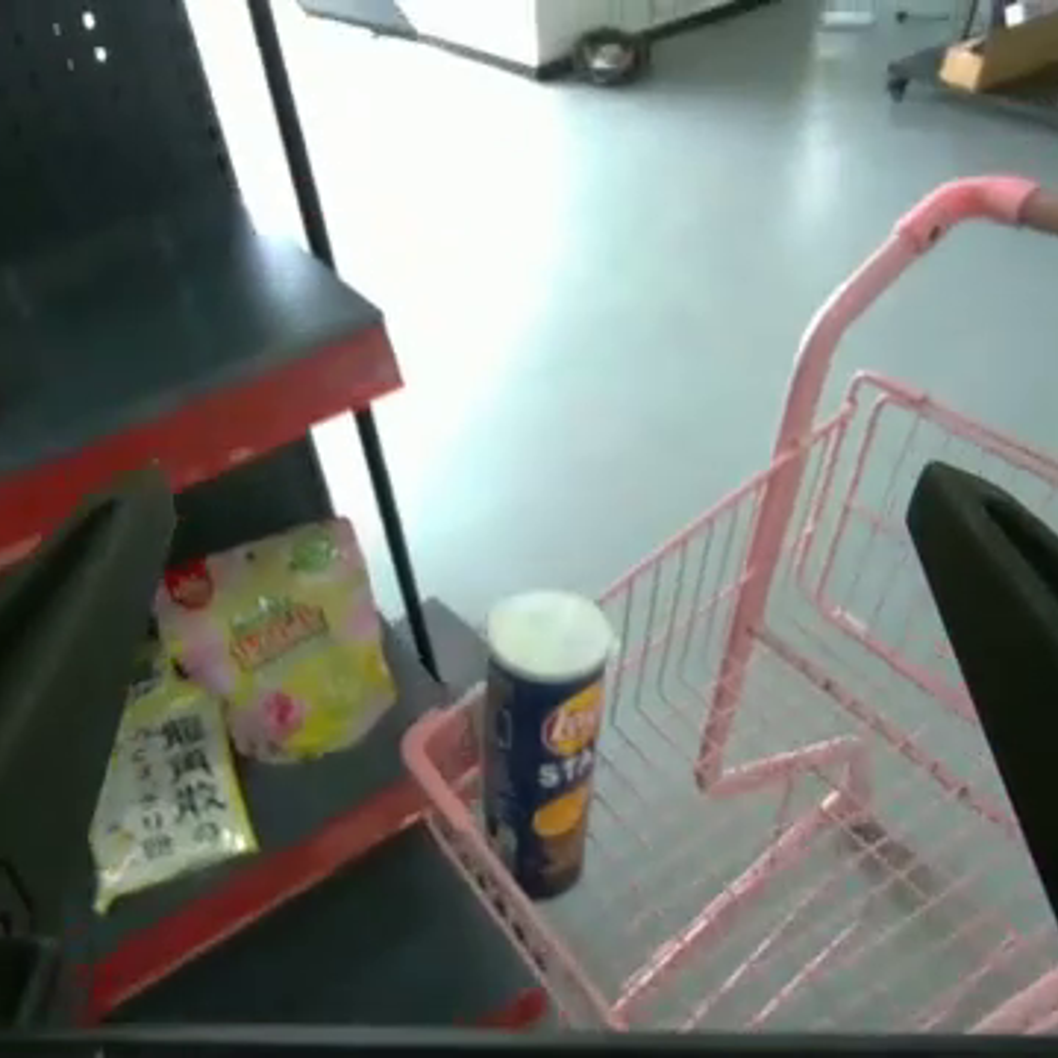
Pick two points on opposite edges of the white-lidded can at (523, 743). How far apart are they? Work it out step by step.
True size ≈ 6.6 cm
Edges: (482, 742), (593, 746)
Apparent size = √((593 − 482)² + (746 − 742)²) = 111 px
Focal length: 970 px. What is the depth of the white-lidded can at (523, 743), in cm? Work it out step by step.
Distance from the camera = focal length × true size ÷ apparent size = 970 × 6.6 ÷ 111 = 57.7 cm
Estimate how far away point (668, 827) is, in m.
1.301
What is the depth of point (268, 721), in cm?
81.8
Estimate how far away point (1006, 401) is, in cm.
192.1
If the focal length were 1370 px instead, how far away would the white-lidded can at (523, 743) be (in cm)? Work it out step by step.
Distance from the camera = focal length × true size ÷ apparent size = 1370 × 6.6 ÷ 111 = 81.5 cm
